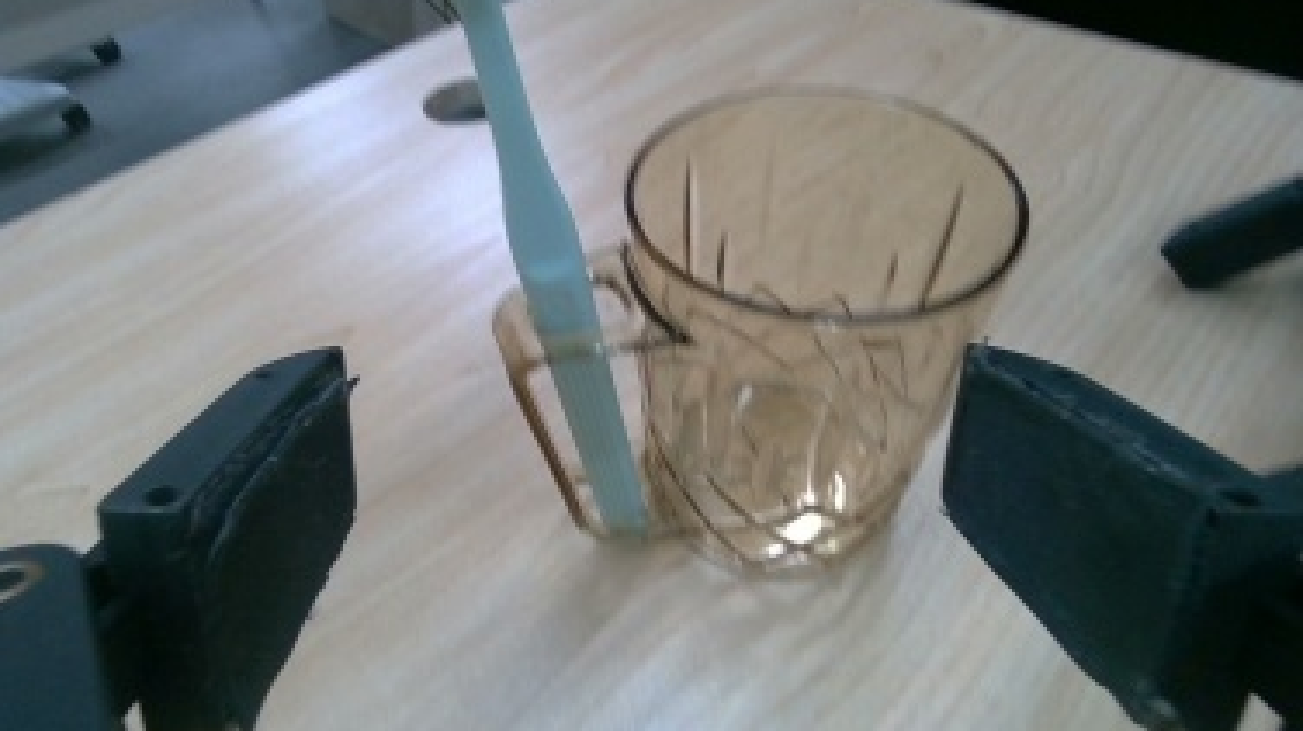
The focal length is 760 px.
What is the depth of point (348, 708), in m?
0.19
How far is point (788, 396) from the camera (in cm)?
14.3
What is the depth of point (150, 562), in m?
0.06
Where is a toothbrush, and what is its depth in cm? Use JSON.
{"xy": [545, 254], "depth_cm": 13.9}
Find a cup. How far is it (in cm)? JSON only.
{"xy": [823, 327], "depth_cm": 12.5}
